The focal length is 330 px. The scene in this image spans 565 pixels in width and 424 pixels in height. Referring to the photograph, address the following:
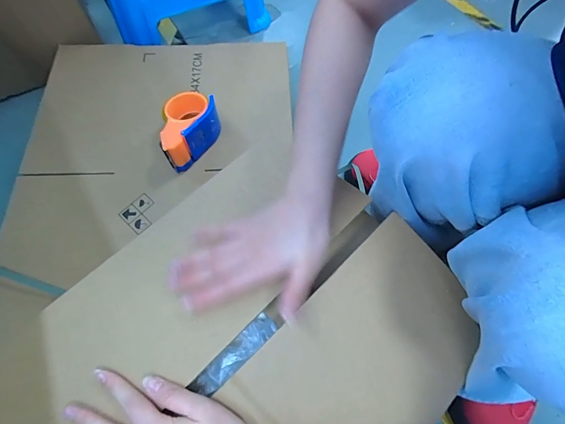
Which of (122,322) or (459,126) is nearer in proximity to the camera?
(459,126)

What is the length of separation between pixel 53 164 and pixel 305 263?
0.557 metres

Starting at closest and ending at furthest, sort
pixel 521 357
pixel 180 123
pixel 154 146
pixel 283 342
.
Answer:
pixel 521 357
pixel 283 342
pixel 180 123
pixel 154 146

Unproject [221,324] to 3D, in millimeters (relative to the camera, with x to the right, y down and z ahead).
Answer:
(-58, 108, 319)

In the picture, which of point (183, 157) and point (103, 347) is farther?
point (183, 157)

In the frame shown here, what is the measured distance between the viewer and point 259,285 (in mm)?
321

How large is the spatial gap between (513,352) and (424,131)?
0.503 feet

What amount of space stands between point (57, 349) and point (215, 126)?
0.431 metres

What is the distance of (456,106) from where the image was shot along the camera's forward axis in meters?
0.223

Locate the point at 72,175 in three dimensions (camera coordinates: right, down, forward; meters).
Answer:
(-0.392, -0.067, 0.621)

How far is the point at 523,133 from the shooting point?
229 mm

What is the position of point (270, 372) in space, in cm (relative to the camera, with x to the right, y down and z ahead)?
(-1.1, 14.8, 30.6)

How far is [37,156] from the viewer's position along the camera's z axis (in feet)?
2.014

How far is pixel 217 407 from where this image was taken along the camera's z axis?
10.87 inches

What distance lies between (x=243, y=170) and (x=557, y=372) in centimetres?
33.0

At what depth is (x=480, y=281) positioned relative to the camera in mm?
270

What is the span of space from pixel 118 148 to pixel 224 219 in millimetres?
409

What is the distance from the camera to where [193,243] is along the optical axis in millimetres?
358

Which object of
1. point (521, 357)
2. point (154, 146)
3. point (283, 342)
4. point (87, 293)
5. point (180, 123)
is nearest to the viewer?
point (521, 357)

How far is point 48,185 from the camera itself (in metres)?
0.612

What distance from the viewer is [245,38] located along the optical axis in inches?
34.76

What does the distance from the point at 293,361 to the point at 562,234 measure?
0.231 metres

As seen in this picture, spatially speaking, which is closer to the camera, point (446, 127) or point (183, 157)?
point (446, 127)
